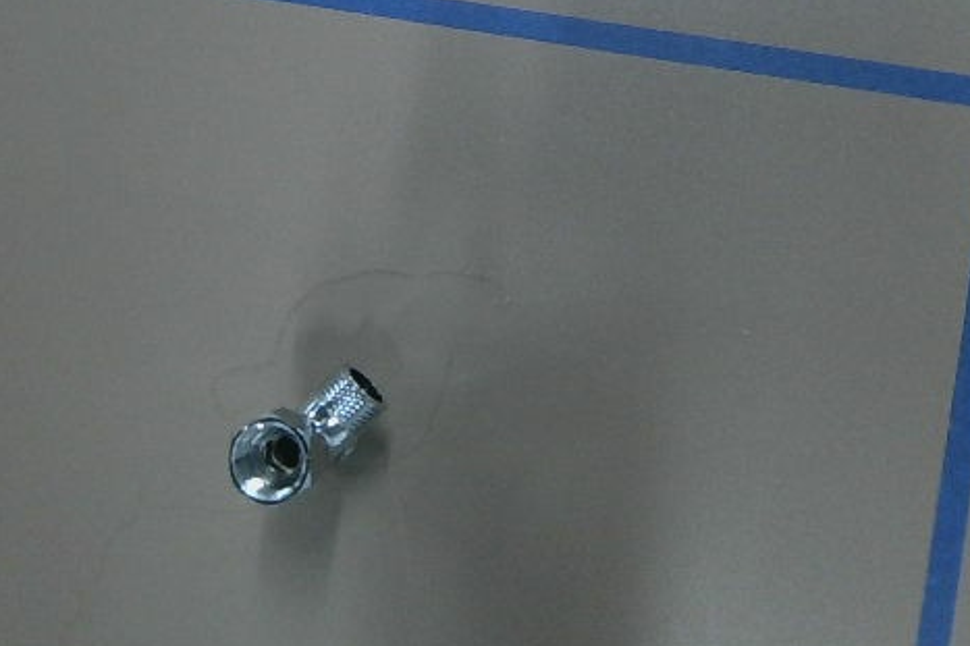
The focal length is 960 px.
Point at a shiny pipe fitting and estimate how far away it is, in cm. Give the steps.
Position in the image: (271, 449)
Opposite edges: (232, 481), (381, 399)
Span in the image = √((381 - 232)² + (481 - 399)²) = 170 px
Physical span ≈ 4.9 cm
Depth = focal length × physical span / span in the image = 960 × 4.9 / 170 = 27.7 cm
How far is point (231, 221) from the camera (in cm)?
34.0
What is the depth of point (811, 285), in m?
0.318
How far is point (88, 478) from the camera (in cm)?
33.7
